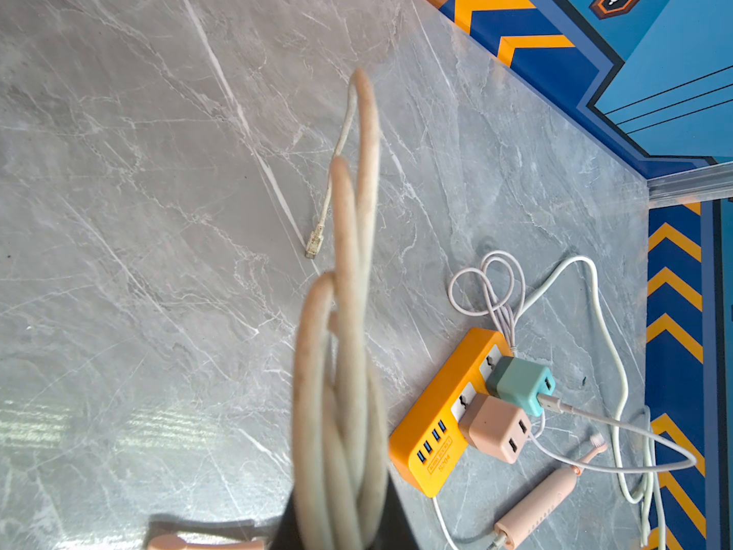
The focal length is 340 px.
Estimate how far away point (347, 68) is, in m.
0.322
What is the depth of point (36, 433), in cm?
19.7
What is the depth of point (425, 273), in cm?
35.2
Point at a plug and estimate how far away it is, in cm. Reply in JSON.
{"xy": [494, 425], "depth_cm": 29.3}
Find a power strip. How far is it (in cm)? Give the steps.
Pixel: (429, 444)
Edge pixels: (405, 479), (497, 331)
Size in pixels = sqrt((497 - 405)^2 + (479 - 331)^2) = 174 px
True size: about 15.9 cm
Depth = focal length * true size / size in pixels = 340 * 15.9 / 174 = 31.1 cm
